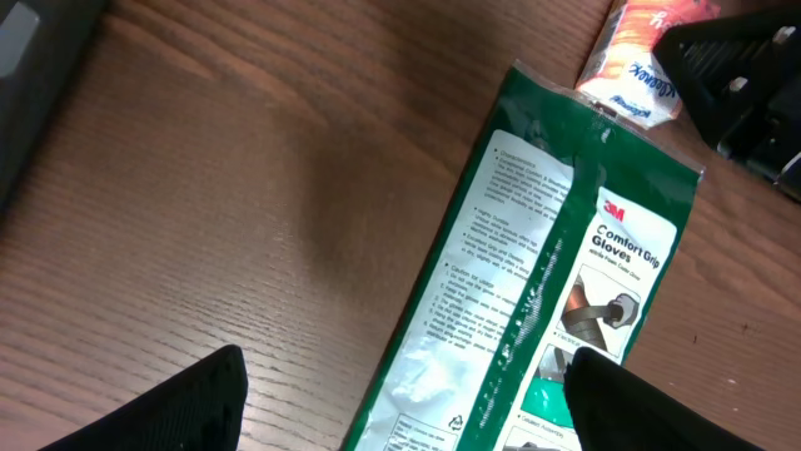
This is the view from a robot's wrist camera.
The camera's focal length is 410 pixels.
Counting only the direction the gripper points, the package seen at column 568, row 212 is ahead of the jaw tips by 14 cm.
Lining my fingers up with the package seen at column 568, row 212 takes a sideways move of 9 cm to the right.
